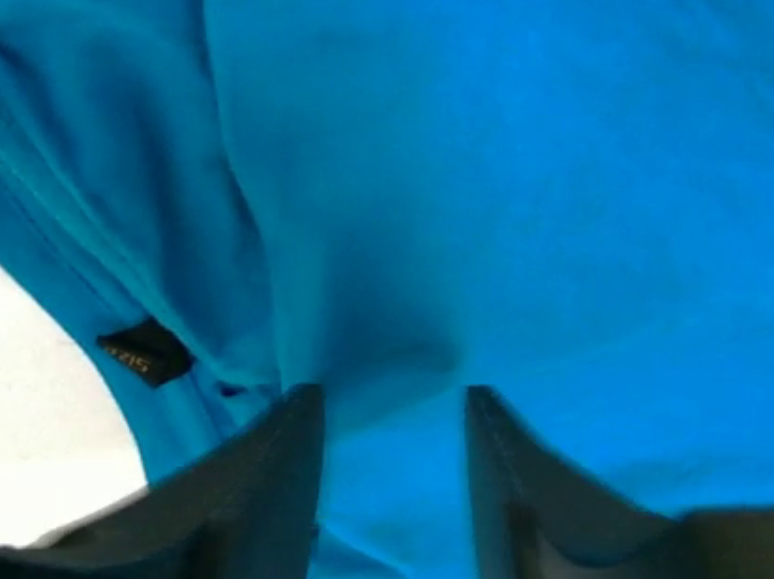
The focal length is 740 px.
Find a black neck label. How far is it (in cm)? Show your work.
Location: (139, 355)
Endpoints: (123, 330), (182, 376)
Size in pixels = √((182 - 123)² + (376 - 330)²) = 75 px
True size ≈ 1.7 cm
Distance = focal length × true size / size in pixels = 740 × 1.7 / 75 = 16.8 cm
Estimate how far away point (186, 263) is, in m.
0.14
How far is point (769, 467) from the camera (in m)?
0.21
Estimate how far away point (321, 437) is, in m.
0.14
